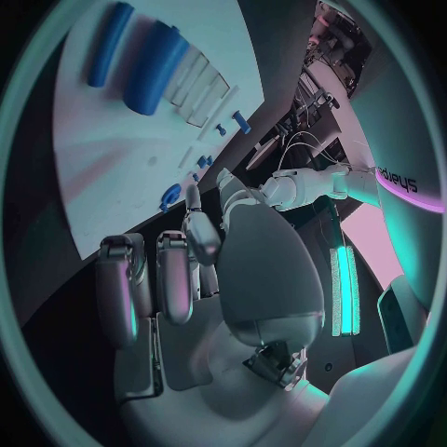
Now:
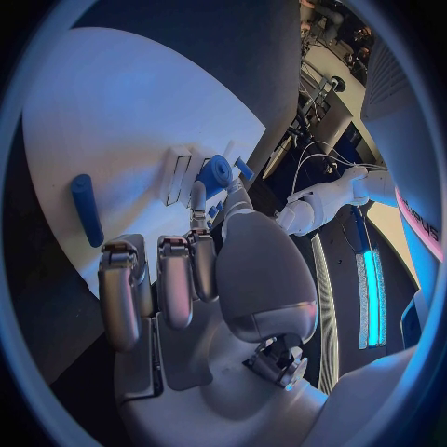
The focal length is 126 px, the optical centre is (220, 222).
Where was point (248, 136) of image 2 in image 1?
[249, 94]
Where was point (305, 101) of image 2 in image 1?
[299, 105]
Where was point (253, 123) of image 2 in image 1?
[257, 84]
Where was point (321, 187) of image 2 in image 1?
[306, 171]
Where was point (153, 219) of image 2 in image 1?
[151, 119]
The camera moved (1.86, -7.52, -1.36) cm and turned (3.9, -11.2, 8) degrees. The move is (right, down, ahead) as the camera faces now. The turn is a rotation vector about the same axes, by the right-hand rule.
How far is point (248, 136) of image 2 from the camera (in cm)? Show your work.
In image 1: (249, 94)
Lens distortion: too large to triangulate
Depth ≈ 22.7 cm
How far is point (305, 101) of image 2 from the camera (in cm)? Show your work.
In image 1: (299, 105)
Lens distortion: too large to triangulate
Depth ≈ 88.8 cm
